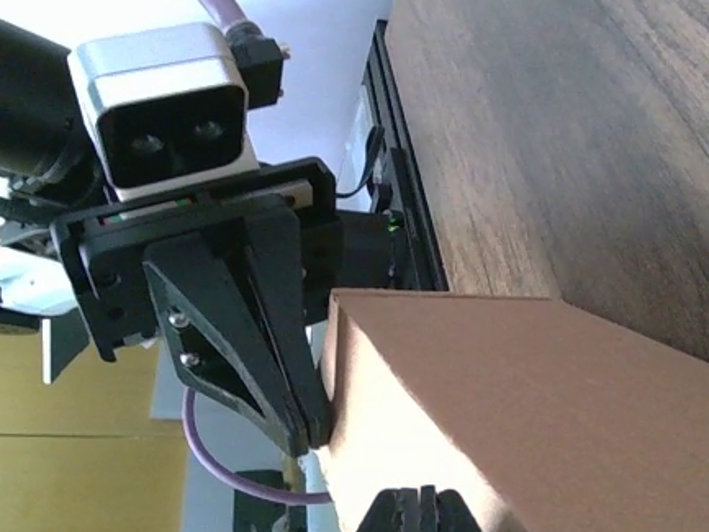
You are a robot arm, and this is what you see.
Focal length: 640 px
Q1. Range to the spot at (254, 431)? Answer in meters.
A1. It's 3.641 m away.

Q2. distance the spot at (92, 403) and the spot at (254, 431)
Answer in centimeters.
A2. About 88.2 cm.

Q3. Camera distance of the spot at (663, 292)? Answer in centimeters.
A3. Estimated at 19.3 cm.

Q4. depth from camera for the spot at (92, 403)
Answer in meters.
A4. About 3.558 m from the camera.

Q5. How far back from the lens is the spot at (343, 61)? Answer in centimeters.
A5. I'd estimate 69.8 cm.

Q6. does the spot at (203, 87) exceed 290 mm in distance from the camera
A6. no

